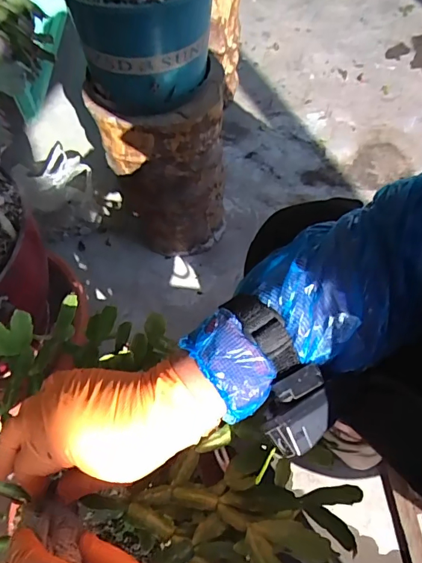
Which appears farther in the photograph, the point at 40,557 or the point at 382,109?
the point at 382,109

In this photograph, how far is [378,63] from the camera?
1277 millimetres

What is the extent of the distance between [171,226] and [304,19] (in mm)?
914

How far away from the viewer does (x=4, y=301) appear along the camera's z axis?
518 millimetres

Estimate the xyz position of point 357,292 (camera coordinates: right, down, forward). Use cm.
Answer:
(9.3, 1.1, 29.0)

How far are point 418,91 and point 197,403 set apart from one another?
3.793 ft

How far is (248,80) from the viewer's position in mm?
1187

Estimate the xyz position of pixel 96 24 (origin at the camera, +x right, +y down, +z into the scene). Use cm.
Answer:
(-14.1, -30.2, 56.7)

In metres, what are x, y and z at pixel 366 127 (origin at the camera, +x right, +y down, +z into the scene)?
(0.357, -0.344, 1.110)

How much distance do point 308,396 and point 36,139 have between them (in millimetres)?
1034

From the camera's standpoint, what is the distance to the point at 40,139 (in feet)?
3.594

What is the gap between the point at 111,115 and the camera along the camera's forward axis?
2.191 feet

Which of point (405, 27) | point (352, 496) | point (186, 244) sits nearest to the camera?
point (352, 496)

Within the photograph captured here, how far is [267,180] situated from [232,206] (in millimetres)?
113

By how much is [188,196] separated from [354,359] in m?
0.560

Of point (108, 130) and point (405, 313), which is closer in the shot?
point (405, 313)

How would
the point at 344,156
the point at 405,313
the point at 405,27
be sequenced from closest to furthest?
the point at 405,313
the point at 344,156
the point at 405,27

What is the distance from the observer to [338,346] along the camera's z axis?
0.287 m

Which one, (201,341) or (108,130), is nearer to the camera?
(201,341)

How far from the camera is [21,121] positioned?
1074 mm

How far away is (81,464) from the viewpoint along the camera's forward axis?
269 mm

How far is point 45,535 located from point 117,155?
58.5 centimetres

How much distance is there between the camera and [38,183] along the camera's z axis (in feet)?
2.905
